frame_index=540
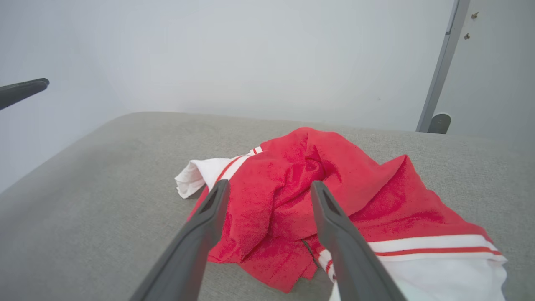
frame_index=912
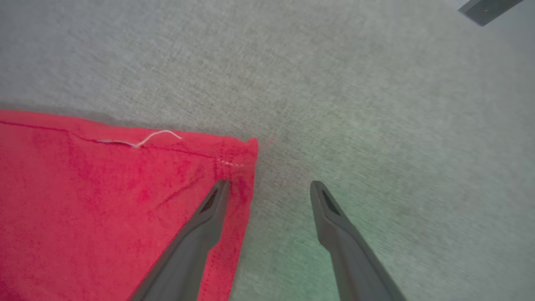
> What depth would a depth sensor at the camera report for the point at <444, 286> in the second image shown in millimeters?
Close to 131 mm.
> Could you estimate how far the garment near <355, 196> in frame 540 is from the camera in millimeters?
Depth: 164 mm.
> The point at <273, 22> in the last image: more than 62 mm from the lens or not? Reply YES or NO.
YES
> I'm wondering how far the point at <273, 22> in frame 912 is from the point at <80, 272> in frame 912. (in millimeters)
My estimate is 180 mm.
